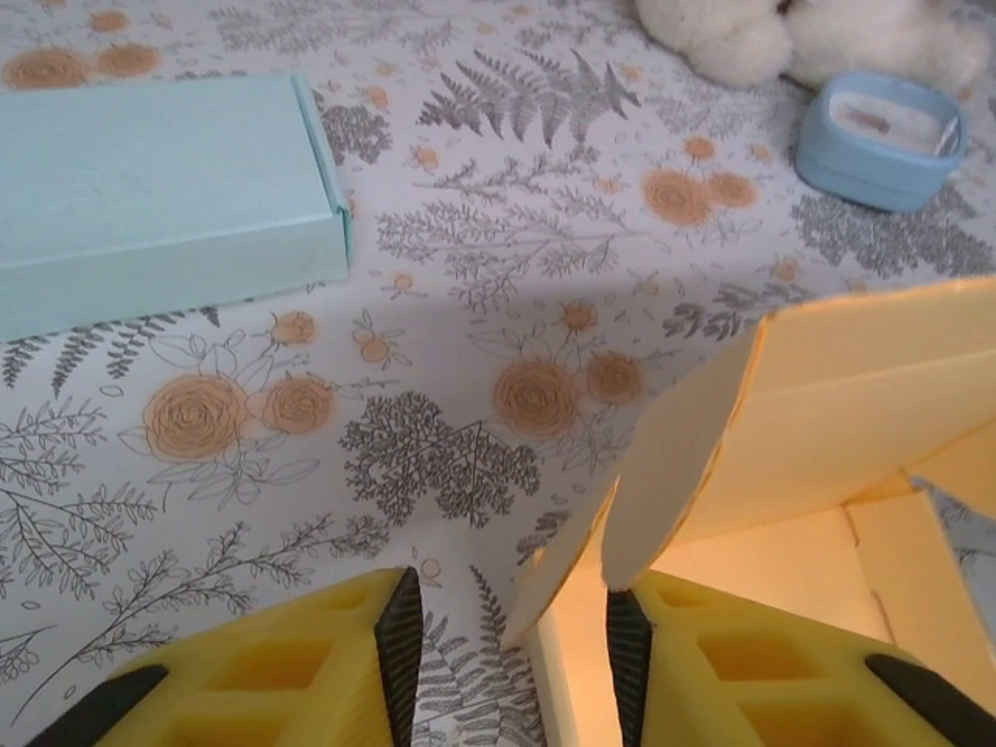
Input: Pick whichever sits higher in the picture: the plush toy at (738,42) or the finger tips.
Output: the plush toy at (738,42)
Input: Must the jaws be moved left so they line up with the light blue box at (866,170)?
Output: nope
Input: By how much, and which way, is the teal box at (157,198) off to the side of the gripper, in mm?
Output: 147 to the left
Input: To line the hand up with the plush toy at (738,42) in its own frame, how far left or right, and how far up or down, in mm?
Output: 157 to the right, 97 up
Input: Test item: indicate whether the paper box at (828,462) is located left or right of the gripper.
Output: right
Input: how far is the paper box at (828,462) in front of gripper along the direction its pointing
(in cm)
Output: 8.5
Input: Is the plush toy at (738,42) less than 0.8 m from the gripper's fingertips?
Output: yep
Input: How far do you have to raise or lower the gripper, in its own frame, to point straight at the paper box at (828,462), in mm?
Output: 33 down
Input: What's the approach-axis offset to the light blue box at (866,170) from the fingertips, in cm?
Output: 32.1
